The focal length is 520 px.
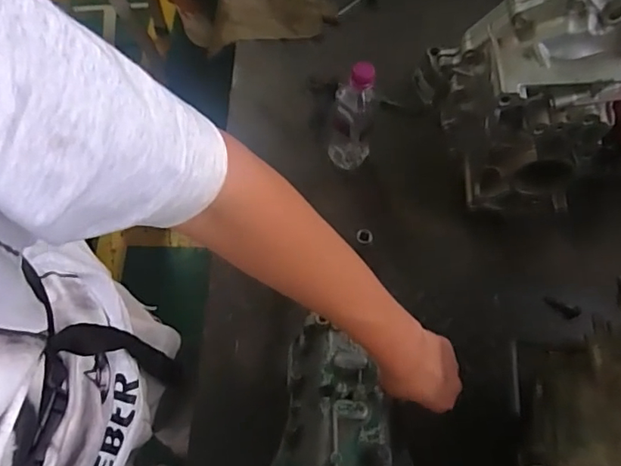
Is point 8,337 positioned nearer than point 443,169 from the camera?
Yes

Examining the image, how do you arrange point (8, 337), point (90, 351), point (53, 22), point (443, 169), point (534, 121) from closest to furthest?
point (53, 22), point (8, 337), point (90, 351), point (534, 121), point (443, 169)

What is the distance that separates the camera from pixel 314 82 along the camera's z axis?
934 mm

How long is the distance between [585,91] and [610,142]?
9.78 inches

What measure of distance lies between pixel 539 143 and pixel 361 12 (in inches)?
20.94

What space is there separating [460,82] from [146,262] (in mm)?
1214

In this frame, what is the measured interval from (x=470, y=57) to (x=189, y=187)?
508mm

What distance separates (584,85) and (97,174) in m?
0.559

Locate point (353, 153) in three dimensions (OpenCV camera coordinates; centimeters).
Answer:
(7.2, -13.4, 86.7)

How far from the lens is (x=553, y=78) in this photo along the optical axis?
57.9 cm

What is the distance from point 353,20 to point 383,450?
825mm

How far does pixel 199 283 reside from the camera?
164.8 cm

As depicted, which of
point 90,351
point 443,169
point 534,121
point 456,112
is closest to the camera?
point 90,351

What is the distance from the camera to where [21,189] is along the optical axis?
20.9cm

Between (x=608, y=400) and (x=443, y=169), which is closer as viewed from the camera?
(x=608, y=400)

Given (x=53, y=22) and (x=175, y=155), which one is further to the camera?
(x=175, y=155)

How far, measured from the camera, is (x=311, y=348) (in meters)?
0.579

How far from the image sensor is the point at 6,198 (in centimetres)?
20.3

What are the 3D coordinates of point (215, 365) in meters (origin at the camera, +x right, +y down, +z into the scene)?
(-0.144, 0.202, 0.792)

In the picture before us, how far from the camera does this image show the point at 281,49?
0.977 m

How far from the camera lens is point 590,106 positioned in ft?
1.961

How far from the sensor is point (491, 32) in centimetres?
61.9

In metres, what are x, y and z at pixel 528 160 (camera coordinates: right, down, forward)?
(0.291, -0.097, 0.687)
